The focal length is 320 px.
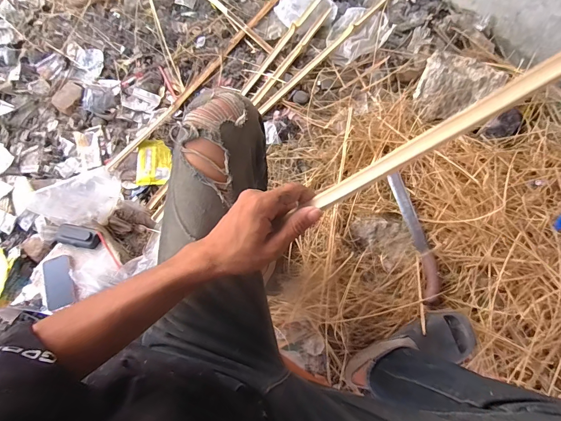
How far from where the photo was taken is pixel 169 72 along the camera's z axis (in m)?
1.05

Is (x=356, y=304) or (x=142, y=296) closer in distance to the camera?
(x=142, y=296)

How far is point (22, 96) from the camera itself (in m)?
1.02

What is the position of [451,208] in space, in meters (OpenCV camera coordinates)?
(0.451, -0.005, 0.849)

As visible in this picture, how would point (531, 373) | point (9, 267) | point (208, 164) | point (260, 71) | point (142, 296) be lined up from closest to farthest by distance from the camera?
1. point (142, 296)
2. point (208, 164)
3. point (531, 373)
4. point (9, 267)
5. point (260, 71)

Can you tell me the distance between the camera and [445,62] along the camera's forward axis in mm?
918

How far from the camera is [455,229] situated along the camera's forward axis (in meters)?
0.85

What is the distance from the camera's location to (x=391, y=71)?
101.9 cm

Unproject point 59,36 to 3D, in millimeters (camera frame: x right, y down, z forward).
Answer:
(-745, -588, 1087)

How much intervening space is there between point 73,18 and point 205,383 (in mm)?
1276

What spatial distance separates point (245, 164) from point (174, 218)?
0.12m

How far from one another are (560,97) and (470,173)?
37.8 cm

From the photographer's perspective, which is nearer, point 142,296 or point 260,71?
point 142,296

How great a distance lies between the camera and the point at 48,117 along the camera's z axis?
39.57 inches

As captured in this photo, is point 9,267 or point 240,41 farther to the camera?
point 240,41

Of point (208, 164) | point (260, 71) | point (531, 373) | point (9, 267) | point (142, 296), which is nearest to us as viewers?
point (142, 296)

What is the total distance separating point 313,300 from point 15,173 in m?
0.94

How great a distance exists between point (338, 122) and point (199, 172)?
63.5 centimetres

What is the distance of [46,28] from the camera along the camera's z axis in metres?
1.09

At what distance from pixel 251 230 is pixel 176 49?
989mm

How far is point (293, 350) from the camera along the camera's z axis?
0.79m

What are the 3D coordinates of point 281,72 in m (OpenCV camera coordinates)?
(0.003, -0.439, 1.023)

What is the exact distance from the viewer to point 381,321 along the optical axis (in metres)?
0.80
